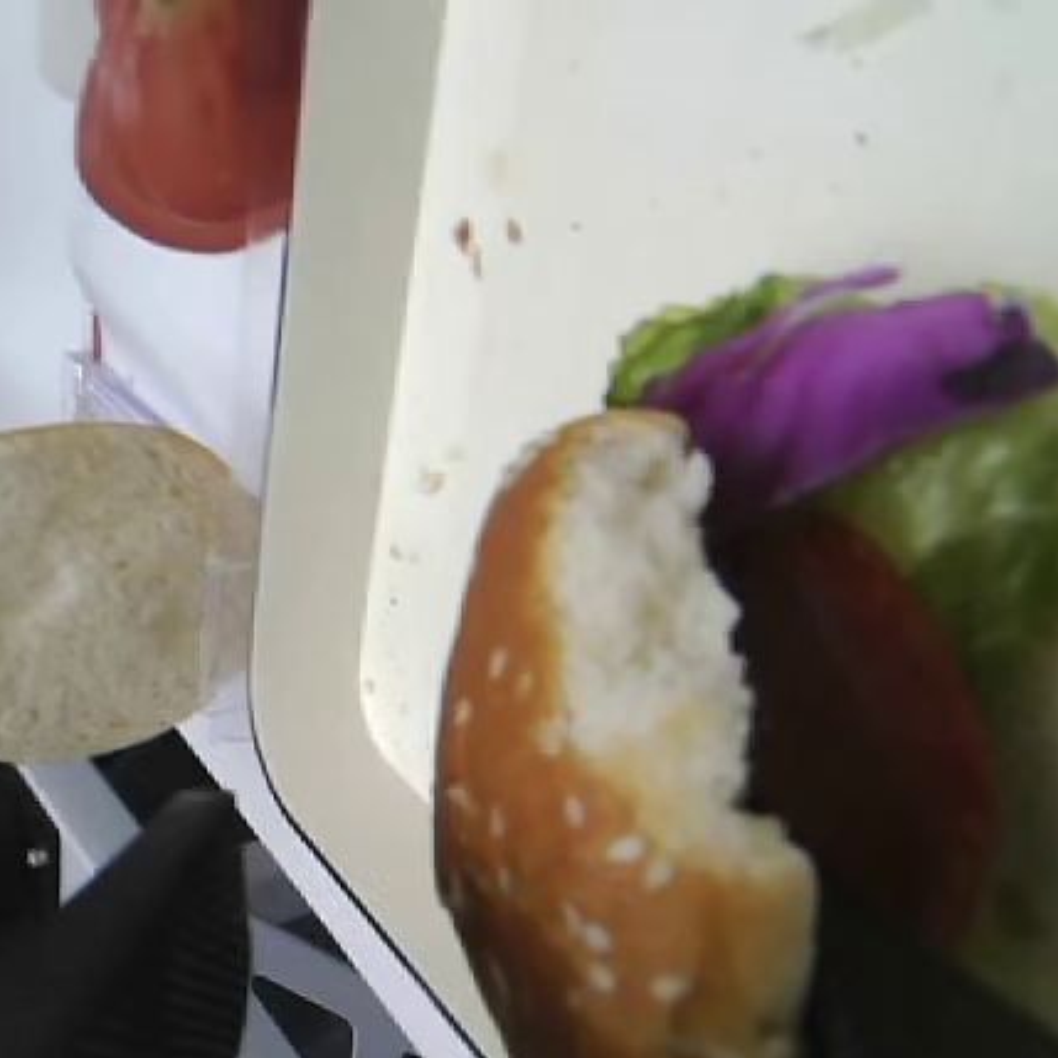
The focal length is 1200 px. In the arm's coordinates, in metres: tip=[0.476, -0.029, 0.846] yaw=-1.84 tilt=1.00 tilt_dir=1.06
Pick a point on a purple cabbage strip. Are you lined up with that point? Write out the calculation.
Purple cabbage strip: at (817, 393)
Spot straight below the gripper: (918, 762)
Gap right in the picture ≈ 0.010 m (as if seen from straight overhead; perspective puts the point's pixel left of the landing spot)
Gap up in the picture ≈ 0.048 m
Picture right, in the arm's axes = (cos(yaw), sin(yaw)) = (cos(-1.84), sin(-1.84)) = (-0.266, -0.964)
Picture up, in the arm's axes = (-sin(yaw), cos(yaw)) = (0.964, -0.266)
Move = gap right × picture right + gap up × picture up = 0.010 × (-0.266, -0.964) + 0.048 × (0.964, -0.266) = (0.044, -0.022) m
Target = tip + move = (0.476, -0.029) + (0.044, -0.022) = (0.520, -0.051) m
Distance to move = √(0.044² + (-0.022)²) = 0.049 m
Lined up (within 0.02 m)? 0.049 ≥ 0.02, so no
